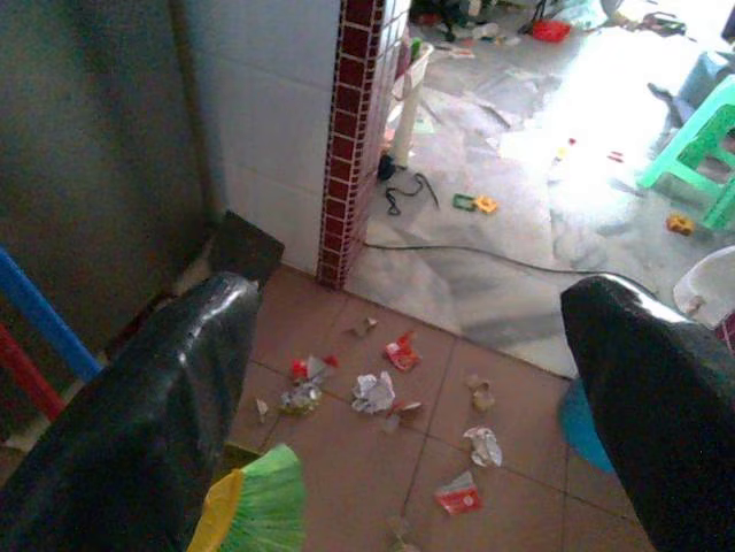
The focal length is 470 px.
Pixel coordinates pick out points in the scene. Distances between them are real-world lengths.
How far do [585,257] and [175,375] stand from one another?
1.496 metres

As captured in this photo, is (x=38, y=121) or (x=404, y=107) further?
(x=404, y=107)

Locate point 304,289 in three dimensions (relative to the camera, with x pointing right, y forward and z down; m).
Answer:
(-0.164, 1.169, 0.047)

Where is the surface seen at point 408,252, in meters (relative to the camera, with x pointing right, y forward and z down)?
(0.109, 1.310, -0.051)

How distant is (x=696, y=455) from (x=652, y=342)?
17mm

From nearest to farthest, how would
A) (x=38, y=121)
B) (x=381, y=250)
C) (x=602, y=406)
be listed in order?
(x=602, y=406), (x=38, y=121), (x=381, y=250)

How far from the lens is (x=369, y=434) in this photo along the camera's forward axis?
934 millimetres

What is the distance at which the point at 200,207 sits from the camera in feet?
3.489

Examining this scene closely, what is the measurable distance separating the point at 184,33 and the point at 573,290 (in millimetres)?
950

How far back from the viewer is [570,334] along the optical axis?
10.1cm

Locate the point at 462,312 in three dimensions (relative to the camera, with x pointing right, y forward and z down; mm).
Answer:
(237, 1186, 107)

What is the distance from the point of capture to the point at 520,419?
3.290 feet

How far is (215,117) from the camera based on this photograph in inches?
39.38

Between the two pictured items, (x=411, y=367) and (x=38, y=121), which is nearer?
(x=38, y=121)

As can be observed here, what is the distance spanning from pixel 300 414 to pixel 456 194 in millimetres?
906

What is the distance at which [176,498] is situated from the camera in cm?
6.5

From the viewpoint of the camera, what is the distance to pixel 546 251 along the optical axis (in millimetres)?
1390

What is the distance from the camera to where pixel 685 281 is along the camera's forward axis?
129.1 centimetres

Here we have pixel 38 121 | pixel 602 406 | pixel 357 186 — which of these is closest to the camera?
pixel 602 406

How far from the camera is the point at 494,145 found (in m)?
1.778

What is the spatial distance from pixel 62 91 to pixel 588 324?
30.83 inches

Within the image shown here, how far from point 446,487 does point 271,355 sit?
0.452 meters
